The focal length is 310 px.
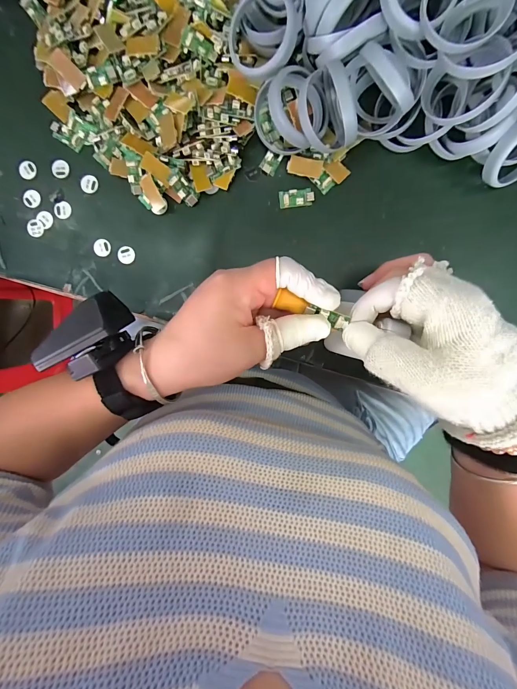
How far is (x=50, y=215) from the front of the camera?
0.317m

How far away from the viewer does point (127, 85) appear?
288mm

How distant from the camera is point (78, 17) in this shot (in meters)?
0.288

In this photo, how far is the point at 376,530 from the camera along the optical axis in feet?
0.602

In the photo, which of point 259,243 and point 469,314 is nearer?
point 469,314

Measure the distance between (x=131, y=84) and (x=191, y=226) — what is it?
0.134m

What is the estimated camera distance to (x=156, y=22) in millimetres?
282

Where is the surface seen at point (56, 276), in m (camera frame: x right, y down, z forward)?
(-0.206, -0.070, 0.319)

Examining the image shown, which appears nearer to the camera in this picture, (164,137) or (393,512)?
(393,512)

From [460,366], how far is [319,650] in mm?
163

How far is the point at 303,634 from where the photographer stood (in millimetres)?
150

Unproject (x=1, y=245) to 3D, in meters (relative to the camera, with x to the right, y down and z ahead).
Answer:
(-0.265, -0.102, 0.323)

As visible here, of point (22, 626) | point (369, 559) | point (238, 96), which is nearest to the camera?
point (22, 626)

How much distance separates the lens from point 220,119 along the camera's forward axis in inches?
11.14

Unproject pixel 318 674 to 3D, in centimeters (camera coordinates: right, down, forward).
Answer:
(2.7, 15.0, 14.2)

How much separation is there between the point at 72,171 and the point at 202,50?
169mm

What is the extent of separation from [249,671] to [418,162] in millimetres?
383

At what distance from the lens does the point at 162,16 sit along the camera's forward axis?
0.923 ft

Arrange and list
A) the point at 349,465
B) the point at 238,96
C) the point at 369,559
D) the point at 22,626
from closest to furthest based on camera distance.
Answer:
the point at 22,626
the point at 369,559
the point at 349,465
the point at 238,96

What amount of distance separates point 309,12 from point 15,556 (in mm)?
409

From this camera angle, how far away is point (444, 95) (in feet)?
0.905

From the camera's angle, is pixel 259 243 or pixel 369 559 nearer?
pixel 369 559

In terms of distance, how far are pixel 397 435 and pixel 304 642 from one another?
36.8 cm
